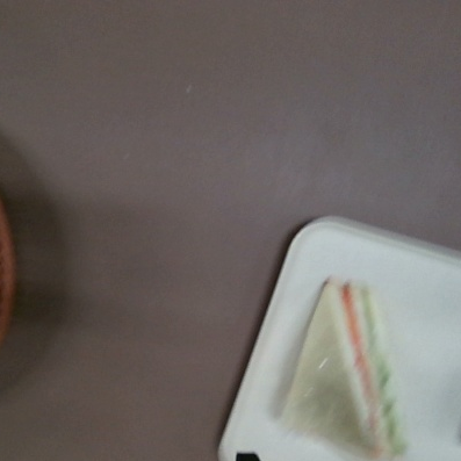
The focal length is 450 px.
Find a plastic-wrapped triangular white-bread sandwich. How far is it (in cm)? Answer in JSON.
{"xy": [340, 401], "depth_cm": 42.8}
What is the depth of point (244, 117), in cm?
37.7
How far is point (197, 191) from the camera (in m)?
0.392
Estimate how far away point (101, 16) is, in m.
0.363
